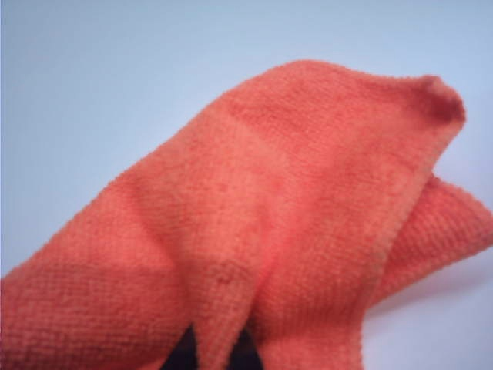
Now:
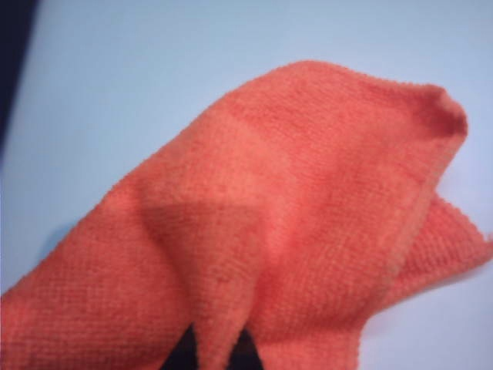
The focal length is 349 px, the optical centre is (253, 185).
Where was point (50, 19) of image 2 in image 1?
out of view
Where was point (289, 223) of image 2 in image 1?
moved
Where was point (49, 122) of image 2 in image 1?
out of view
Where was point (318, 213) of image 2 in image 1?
moved
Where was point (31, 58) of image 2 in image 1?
out of view
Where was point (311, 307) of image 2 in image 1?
moved
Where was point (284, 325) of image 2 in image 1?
moved
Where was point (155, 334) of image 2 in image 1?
moved
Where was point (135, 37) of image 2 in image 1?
out of view
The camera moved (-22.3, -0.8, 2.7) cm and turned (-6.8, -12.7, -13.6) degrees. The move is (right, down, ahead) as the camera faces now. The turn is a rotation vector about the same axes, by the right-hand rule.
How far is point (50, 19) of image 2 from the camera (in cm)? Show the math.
In image 1: out of view, so can't triangulate
Estimated depth ≈ 18.4 cm
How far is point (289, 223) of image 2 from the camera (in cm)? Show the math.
In image 1: it moved, so can't triangulate
Estimated depth ≈ 12.3 cm
